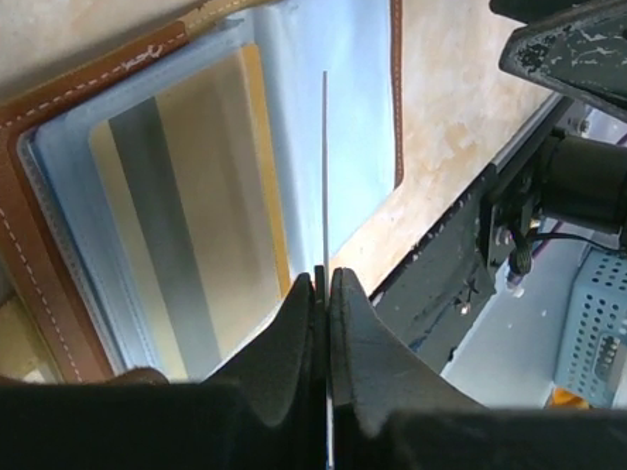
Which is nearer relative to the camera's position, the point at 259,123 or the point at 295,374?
the point at 295,374

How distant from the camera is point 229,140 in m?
0.156

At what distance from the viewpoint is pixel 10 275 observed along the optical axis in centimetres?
12.3

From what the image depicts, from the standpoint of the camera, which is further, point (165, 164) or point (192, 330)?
point (192, 330)

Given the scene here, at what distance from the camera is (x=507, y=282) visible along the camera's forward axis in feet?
1.558

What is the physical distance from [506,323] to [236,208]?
0.408 metres

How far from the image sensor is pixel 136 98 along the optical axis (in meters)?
0.127

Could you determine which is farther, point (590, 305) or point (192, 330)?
point (590, 305)

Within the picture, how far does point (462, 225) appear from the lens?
0.359 meters

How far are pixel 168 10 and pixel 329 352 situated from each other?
93 millimetres

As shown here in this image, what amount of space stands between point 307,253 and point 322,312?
3.73 inches

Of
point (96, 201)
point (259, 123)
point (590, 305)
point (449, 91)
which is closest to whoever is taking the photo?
point (96, 201)

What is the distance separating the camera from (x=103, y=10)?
12.8 cm

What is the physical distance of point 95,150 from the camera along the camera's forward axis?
123 millimetres

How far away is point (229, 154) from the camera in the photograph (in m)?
0.158

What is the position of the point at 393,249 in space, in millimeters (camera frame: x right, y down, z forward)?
(38, 6, 293)

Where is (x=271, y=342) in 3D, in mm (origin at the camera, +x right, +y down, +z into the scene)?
(-7, 17, 98)

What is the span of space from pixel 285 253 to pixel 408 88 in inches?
3.97

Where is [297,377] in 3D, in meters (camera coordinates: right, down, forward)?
(-0.002, 0.019, 0.083)

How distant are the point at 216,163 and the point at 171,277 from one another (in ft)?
0.101

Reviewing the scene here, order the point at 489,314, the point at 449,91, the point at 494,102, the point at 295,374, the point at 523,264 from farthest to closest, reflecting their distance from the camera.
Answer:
the point at 489,314
the point at 523,264
the point at 494,102
the point at 449,91
the point at 295,374

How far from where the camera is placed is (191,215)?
0.152 metres

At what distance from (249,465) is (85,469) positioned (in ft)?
0.036
